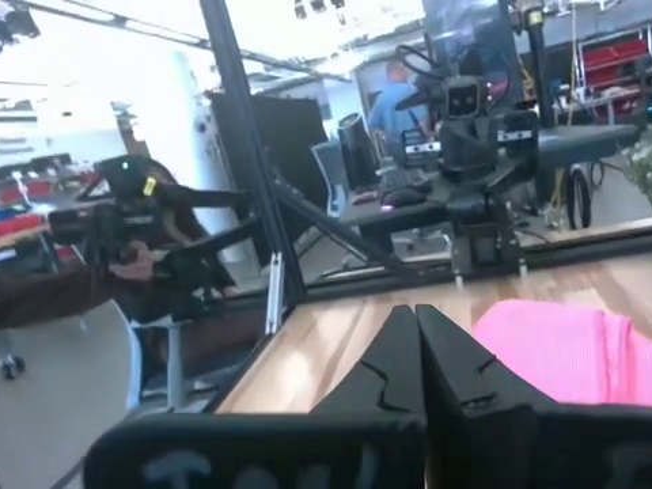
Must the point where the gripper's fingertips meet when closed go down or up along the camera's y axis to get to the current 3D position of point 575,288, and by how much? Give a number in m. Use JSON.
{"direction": "down", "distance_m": 0.045}

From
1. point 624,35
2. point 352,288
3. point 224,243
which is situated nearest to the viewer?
point 352,288

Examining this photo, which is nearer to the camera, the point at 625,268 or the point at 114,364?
the point at 625,268

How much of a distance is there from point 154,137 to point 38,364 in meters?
2.02

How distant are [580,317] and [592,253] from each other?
0.47 m

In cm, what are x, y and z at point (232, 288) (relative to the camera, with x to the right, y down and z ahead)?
(-19.4, 9.3, 94.7)

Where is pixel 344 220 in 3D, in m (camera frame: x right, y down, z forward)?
(0.048, -0.060, 1.119)

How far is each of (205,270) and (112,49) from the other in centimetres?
387.5

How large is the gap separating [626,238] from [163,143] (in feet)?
12.98

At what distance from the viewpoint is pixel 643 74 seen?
13.213 feet

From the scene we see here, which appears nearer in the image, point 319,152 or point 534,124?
point 534,124

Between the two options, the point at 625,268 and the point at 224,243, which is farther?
the point at 224,243

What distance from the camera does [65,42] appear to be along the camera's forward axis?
152.91 inches

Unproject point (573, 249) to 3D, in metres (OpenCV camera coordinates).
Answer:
(0.422, 0.008, 0.715)

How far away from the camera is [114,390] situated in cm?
248.0

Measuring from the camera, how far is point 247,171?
0.79 metres

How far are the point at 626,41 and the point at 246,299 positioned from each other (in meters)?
4.80

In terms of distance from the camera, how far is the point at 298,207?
0.81 metres

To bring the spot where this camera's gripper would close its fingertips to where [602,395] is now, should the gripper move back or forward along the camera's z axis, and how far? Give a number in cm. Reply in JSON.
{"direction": "forward", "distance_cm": 13.5}

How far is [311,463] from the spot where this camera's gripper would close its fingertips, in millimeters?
75

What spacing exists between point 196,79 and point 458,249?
12.729 ft

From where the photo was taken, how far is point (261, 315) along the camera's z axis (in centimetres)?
85.8

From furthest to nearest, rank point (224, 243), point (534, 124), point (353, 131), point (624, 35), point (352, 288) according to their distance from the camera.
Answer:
point (624, 35)
point (353, 131)
point (224, 243)
point (352, 288)
point (534, 124)

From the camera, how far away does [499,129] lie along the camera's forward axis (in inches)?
23.04

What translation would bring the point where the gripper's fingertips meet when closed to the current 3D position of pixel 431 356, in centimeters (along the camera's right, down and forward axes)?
(-0.1, 0.1, -3.0)

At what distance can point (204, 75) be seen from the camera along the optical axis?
13.387 ft

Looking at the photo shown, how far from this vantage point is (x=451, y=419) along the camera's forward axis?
0.07 m
